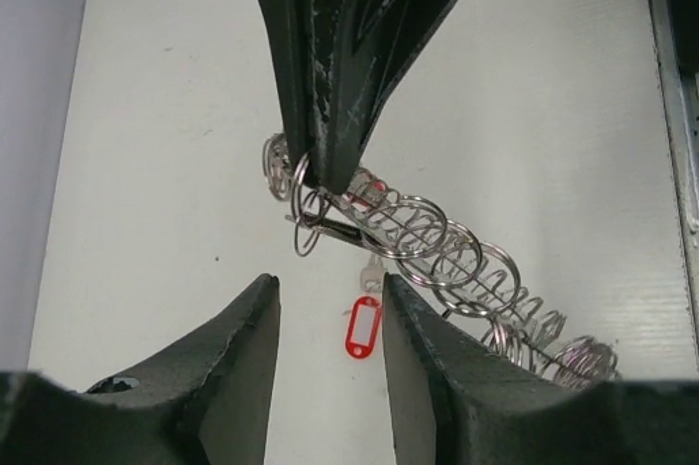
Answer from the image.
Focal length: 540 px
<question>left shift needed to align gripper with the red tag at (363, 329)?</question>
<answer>no</answer>
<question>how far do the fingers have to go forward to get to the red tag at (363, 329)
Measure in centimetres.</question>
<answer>12.1</answer>
